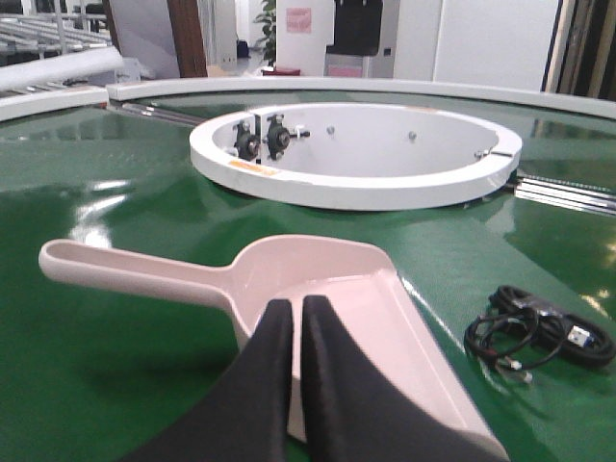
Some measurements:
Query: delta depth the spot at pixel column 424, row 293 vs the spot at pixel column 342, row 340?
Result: 36.1 cm
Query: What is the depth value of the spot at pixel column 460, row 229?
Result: 58.5 cm
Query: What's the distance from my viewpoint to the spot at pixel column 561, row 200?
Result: 69.3 cm
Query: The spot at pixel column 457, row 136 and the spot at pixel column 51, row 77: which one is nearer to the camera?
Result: the spot at pixel column 457, row 136
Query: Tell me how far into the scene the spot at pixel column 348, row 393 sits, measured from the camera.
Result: 7.5 cm
